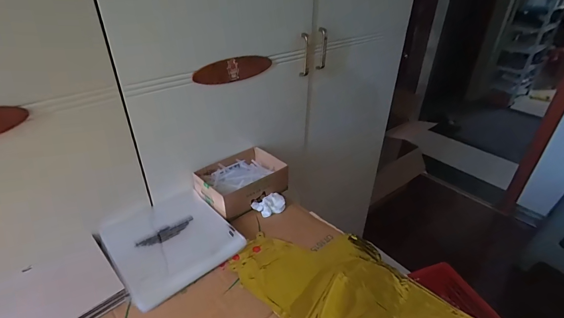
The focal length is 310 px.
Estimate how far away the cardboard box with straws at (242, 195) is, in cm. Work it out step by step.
Edges: (204, 200), (282, 161)
Actual size ≈ 20.4 cm
Size in pixels = √((282 − 204)² + (200 − 161)²) = 87 px
Depth = focal length × actual size / size in pixels = 310 × 20.4 / 87 = 72.7 cm
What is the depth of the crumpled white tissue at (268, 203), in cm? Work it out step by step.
Edges: (253, 209), (283, 196)
Actual size ≈ 7.1 cm
Size in pixels = √((283 − 253)² + (209 − 196)²) = 33 px
Depth = focal length × actual size / size in pixels = 310 × 7.1 / 33 = 66.7 cm
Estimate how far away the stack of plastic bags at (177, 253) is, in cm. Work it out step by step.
Edges: (132, 302), (239, 233)
Actual size ≈ 24.4 cm
Size in pixels = √((239 − 132)² + (302 − 233)²) = 127 px
Depth = focal length × actual size / size in pixels = 310 × 24.4 / 127 = 59.6 cm
